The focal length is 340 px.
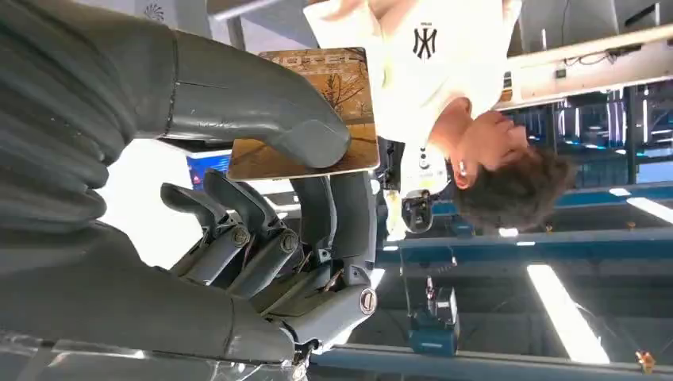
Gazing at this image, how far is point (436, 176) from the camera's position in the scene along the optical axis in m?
1.918

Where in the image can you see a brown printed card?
(348, 87)
